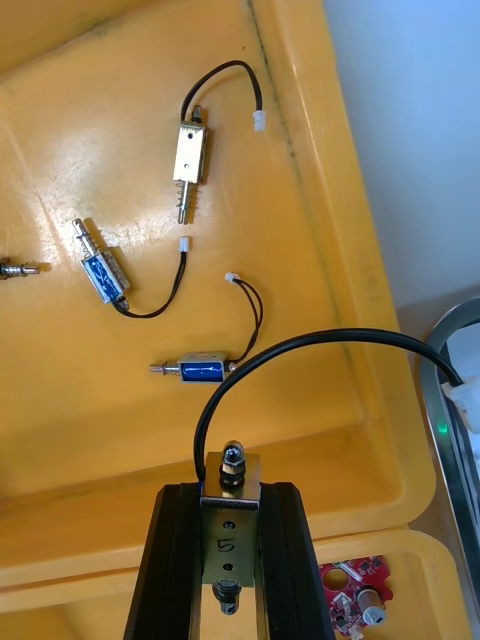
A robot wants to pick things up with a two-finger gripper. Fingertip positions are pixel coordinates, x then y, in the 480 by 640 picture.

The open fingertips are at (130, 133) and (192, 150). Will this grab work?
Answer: No

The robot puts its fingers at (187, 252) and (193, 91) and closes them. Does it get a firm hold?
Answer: No

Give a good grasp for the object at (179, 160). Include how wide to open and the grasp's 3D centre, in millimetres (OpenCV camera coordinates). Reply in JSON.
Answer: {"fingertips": [[160, 171], [223, 180]], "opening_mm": 36, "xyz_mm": [-22, -76, 222]}

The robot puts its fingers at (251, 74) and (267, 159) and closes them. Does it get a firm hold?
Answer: Yes

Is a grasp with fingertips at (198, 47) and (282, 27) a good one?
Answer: No

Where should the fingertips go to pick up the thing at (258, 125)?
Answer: [[234, 124], [286, 111]]

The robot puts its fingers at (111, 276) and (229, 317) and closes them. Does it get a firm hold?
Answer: No

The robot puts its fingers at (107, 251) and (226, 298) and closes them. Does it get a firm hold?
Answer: No

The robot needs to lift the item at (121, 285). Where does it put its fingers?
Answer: [[69, 251], [187, 292]]

